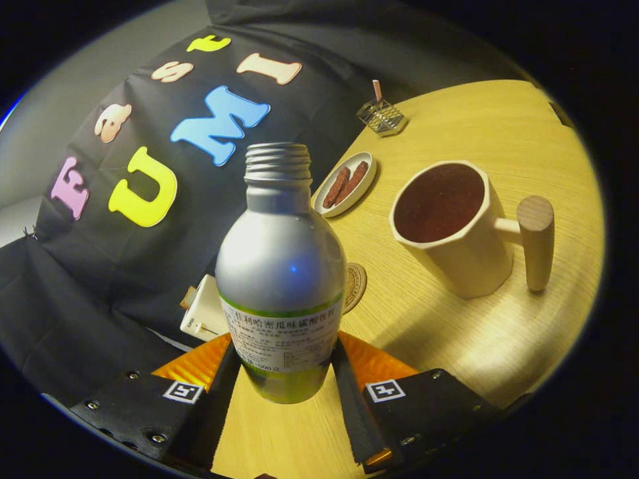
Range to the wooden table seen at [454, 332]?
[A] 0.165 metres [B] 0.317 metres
A
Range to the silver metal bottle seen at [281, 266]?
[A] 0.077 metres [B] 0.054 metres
A
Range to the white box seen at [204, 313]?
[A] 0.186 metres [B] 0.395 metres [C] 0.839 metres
B
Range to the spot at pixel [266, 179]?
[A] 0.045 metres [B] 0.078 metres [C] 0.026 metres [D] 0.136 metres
B
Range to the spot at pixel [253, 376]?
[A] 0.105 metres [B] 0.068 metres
A
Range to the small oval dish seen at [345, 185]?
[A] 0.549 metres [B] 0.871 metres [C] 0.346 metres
A
